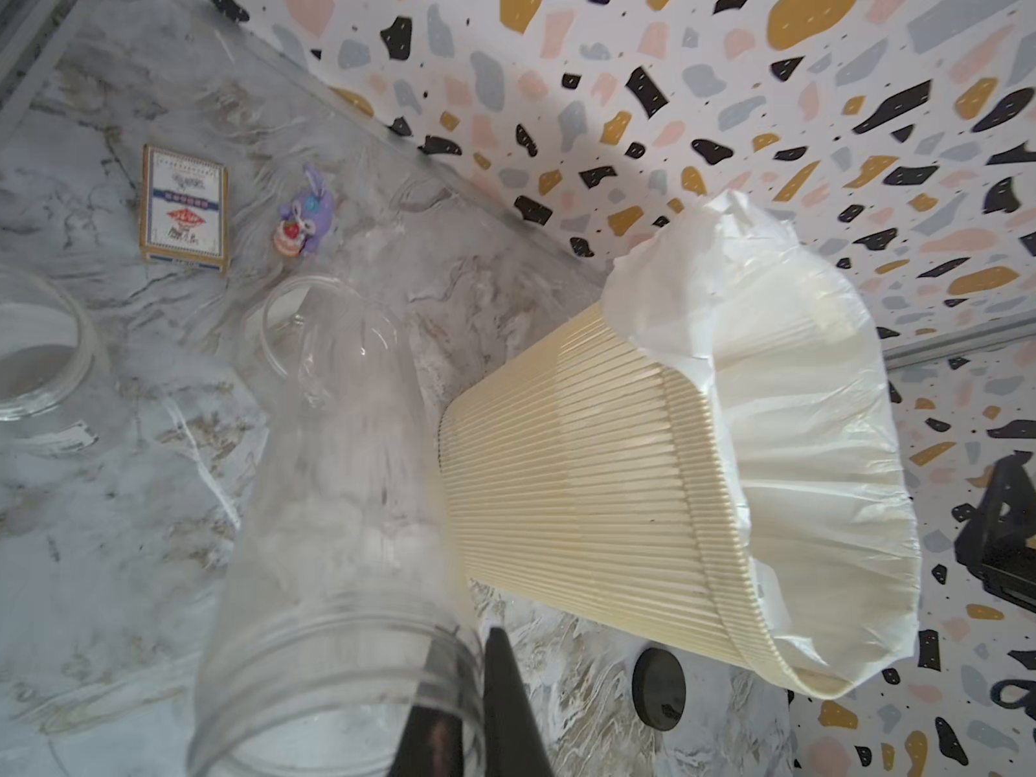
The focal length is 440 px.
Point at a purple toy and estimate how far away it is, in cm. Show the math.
Pixel: (304, 212)
Endpoints: (284, 256), (325, 186)
Size in pixels = √((325 − 284)² + (256 − 186)²) = 81 px
Actual size ≈ 7.4 cm
Depth = focal length × actual size / size in pixels = 440 × 7.4 / 81 = 40.2 cm
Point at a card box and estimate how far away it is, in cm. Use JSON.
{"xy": [185, 201], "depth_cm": 36.0}
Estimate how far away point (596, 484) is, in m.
0.27
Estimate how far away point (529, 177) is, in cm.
54.8
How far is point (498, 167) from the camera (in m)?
0.54
